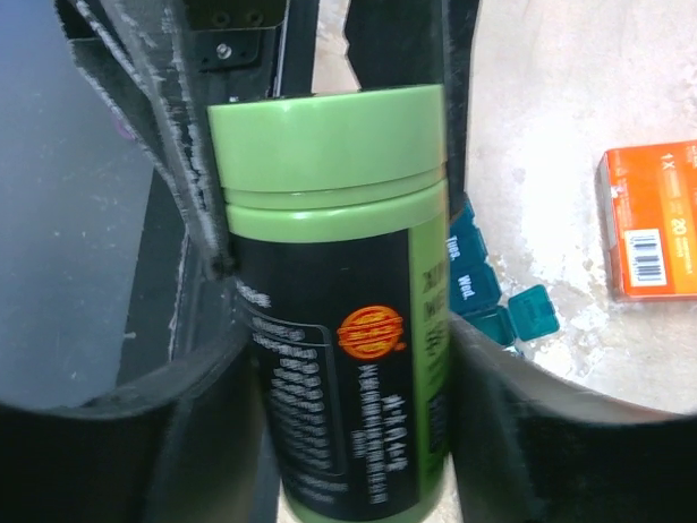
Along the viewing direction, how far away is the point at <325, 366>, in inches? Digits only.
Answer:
3.6
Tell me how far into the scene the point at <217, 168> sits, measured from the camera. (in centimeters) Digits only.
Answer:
8.7
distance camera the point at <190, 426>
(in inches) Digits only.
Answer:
3.0
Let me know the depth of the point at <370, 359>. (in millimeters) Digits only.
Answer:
90
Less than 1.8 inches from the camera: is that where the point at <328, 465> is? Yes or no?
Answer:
no
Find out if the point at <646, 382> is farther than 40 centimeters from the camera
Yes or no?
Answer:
no
